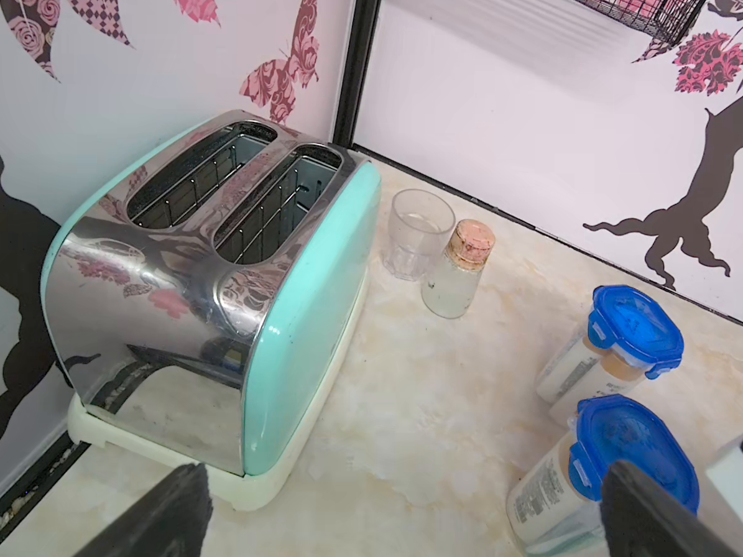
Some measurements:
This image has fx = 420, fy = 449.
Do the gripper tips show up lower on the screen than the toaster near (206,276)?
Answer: yes
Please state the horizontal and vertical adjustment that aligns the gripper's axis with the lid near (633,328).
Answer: 21.7 centimeters to the right, 14.5 centimeters down
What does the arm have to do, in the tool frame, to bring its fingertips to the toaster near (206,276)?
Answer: 11.5 centimeters to the left, 3.6 centimeters down, 15.4 centimeters forward
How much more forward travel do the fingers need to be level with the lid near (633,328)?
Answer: 25.3 centimeters
